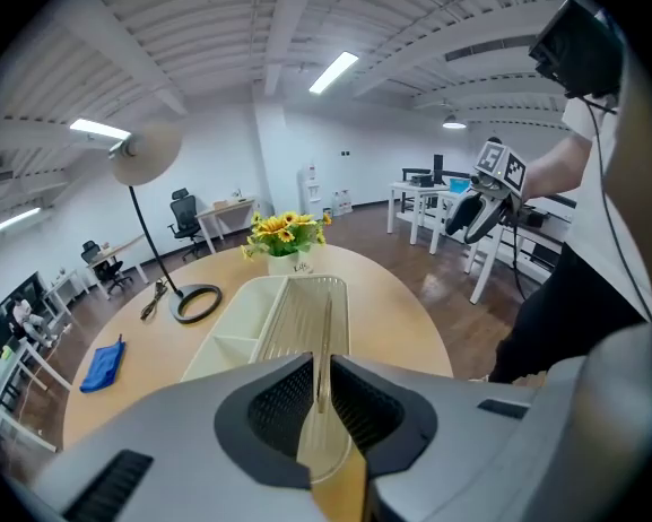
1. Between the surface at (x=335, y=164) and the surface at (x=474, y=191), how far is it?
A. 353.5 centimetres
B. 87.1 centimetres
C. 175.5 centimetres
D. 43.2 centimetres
A. 353.5 centimetres
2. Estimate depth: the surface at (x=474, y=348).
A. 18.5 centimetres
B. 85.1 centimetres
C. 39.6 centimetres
B. 85.1 centimetres
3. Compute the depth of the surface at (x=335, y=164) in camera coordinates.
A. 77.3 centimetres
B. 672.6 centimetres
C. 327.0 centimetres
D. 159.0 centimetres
C. 327.0 centimetres
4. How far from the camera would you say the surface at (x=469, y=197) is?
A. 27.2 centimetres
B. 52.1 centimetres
A. 27.2 centimetres
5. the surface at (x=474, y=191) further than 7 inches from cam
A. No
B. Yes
B. Yes
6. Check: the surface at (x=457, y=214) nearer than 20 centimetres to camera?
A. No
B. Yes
A. No
